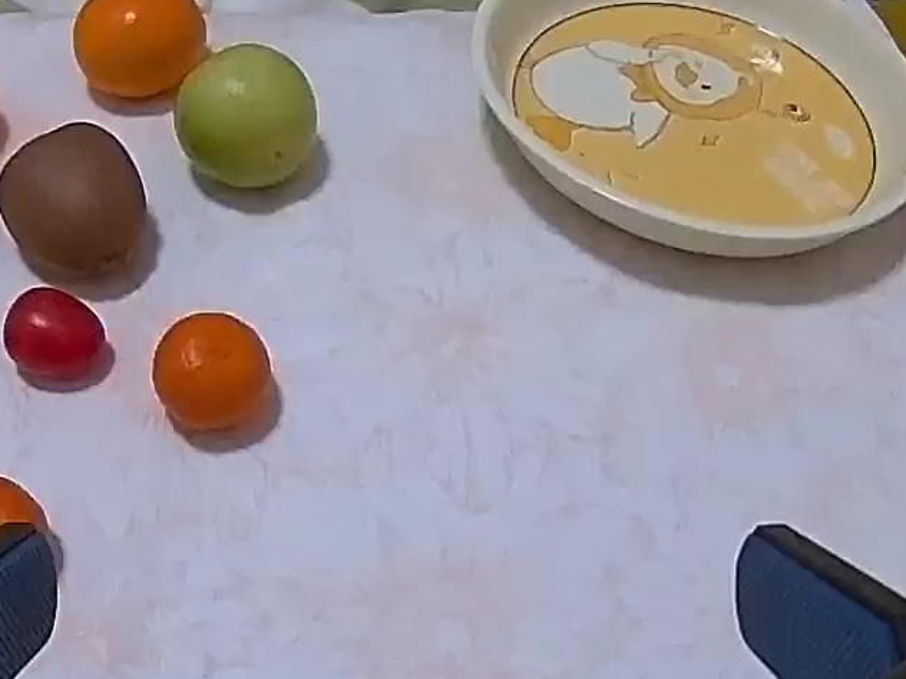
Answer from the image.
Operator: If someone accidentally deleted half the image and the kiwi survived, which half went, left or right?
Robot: Right.
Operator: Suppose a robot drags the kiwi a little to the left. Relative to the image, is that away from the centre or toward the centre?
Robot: Away from the centre.
